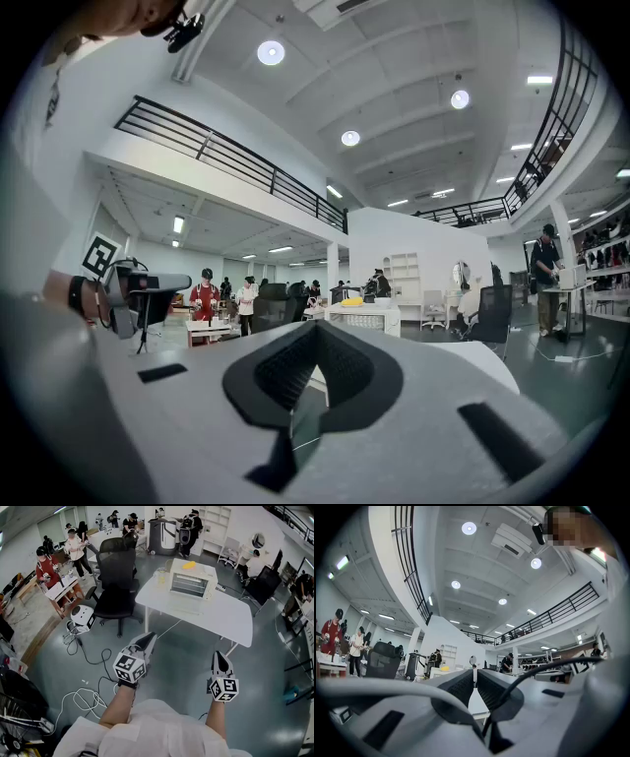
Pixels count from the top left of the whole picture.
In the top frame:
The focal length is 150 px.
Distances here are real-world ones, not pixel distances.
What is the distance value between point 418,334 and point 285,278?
253.95 inches

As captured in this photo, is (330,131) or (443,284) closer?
(443,284)

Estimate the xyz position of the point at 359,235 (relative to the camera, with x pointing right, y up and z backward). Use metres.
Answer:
(1.467, 0.393, -4.744)

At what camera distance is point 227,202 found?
2.17m

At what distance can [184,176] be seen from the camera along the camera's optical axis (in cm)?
158.9

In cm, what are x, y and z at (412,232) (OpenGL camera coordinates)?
(267.7, 41.1, -366.1)

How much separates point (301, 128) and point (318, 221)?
10.122 feet

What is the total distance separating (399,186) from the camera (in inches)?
255.85

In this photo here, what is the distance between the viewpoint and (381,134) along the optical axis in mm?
4289

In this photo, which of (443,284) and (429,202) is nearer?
(443,284)

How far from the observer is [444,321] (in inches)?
103.03

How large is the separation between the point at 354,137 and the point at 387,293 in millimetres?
4185

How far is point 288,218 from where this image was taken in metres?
3.07

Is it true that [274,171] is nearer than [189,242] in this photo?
Yes

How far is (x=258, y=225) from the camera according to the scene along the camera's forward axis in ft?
11.57

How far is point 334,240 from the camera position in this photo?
4.36m

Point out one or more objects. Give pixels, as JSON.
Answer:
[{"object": "toaster oven", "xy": [361, 318]}]

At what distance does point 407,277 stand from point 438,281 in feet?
2.55
